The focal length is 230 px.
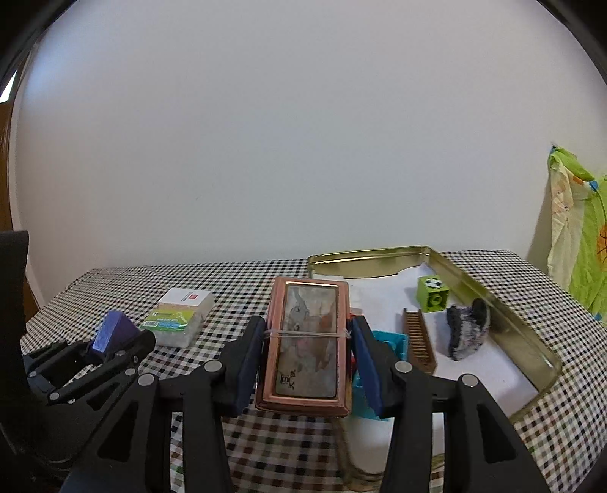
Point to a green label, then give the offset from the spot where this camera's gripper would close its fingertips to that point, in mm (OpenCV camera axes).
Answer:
[172,322], offset (-159, 39, 107)

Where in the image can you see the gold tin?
(530, 341)

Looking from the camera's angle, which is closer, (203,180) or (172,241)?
(203,180)

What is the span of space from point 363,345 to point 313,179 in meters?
0.360

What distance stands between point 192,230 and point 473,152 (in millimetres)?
617

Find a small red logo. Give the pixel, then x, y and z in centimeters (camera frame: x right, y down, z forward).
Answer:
[191, 296], at (-15.7, 5.2, 29.0)

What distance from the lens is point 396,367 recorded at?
0.075 metres

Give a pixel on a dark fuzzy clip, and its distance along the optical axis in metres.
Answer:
(466, 330), 0.178 metres

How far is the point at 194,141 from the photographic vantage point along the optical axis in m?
0.385

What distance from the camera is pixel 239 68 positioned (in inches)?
12.67

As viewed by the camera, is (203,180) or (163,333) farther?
(203,180)

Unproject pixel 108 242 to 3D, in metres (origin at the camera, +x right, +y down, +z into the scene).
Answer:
(-0.556, -0.046, 0.480)

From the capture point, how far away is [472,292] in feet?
0.774

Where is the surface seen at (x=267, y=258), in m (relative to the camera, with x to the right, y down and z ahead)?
(-0.079, -0.002, 0.468)

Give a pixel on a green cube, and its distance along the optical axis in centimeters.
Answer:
(433,293), 25.3 centimeters

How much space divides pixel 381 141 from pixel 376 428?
419 mm

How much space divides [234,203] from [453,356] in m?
0.430

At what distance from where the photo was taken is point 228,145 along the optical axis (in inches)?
15.28

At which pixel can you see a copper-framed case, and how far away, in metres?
[305,343], 0.105 metres

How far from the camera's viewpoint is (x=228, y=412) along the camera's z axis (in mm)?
64

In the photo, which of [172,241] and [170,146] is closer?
[170,146]

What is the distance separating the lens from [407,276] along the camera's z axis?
33.7cm

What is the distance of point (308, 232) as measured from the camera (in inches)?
17.49
